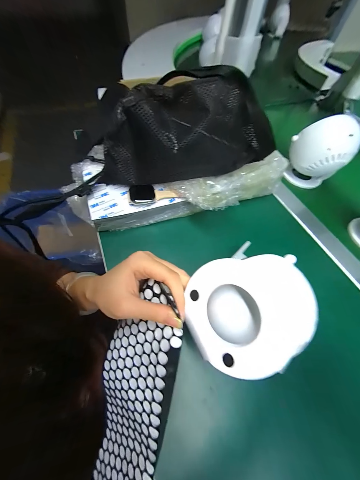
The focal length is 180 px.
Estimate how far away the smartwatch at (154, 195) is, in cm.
30.0
